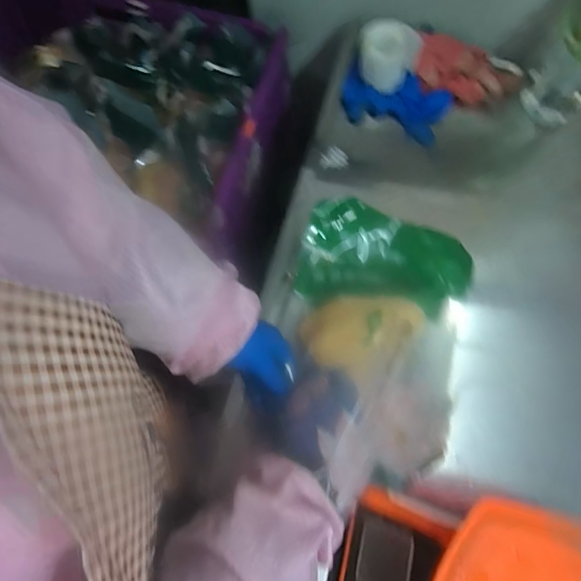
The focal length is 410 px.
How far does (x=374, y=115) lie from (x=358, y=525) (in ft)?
1.86

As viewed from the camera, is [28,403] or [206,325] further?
[206,325]

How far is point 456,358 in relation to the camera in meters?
1.15

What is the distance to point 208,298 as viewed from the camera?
0.39 meters

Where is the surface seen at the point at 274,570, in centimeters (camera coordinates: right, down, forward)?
(-1.2, 21.1, 30.9)

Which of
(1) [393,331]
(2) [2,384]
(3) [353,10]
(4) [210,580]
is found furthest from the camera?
(3) [353,10]

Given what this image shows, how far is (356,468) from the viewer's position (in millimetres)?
405

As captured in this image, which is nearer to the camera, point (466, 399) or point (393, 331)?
point (393, 331)

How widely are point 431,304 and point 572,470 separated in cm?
69.8

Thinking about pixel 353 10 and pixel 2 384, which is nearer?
pixel 2 384

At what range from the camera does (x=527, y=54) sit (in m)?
0.64

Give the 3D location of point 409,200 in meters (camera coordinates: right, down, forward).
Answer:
(0.285, -0.215, 0.976)

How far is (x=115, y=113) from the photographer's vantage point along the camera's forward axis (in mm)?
636

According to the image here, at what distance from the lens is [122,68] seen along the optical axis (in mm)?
632

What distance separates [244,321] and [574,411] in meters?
0.91

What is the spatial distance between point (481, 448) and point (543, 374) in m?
0.24

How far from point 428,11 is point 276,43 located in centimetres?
45.1

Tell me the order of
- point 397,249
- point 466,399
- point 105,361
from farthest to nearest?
point 466,399, point 397,249, point 105,361

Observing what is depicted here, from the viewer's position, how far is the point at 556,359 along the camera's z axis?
985 millimetres

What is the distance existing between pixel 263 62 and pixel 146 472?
2.023 feet

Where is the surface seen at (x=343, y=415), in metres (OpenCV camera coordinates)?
(0.049, 0.116, 0.379)

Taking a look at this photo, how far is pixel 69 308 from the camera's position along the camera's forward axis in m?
0.22

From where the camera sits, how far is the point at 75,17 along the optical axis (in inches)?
28.64
